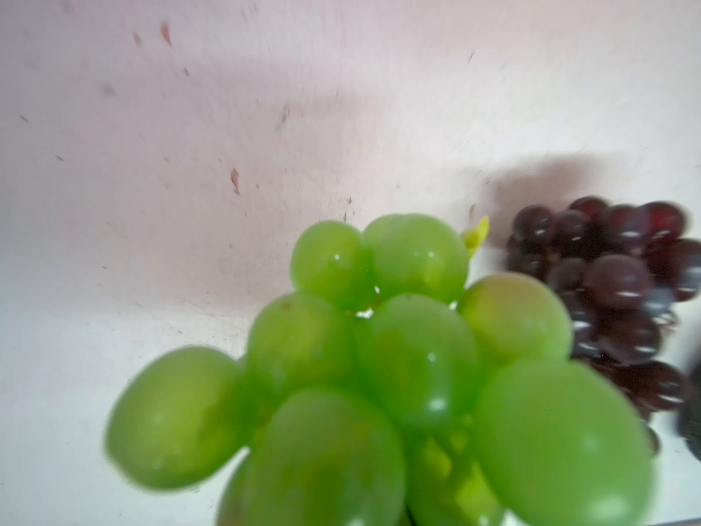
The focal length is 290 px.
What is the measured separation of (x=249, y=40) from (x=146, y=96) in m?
0.05

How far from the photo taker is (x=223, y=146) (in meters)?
0.14

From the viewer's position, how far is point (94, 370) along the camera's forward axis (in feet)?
0.50

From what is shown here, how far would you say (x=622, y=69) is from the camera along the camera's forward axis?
0.14 m

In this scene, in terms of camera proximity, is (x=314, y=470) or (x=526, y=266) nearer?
(x=314, y=470)

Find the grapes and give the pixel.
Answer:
(412,364)

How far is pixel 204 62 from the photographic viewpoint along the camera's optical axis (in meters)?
0.13

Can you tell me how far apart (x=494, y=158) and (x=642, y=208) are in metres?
0.06

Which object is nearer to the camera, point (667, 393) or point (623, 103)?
point (667, 393)

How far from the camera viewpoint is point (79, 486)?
6.53 inches

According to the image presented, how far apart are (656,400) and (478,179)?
11.2 cm

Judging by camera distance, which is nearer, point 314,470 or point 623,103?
point 314,470

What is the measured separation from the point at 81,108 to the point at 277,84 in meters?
0.09

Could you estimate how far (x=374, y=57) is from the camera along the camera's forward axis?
13.4 centimetres

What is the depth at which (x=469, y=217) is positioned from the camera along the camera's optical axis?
15.1 centimetres

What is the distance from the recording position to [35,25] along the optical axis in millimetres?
124

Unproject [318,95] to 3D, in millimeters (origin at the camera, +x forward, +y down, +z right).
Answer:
(136, -73, -15)

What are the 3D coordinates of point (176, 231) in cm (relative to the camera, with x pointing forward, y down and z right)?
(14.4, -1.4, -8.3)
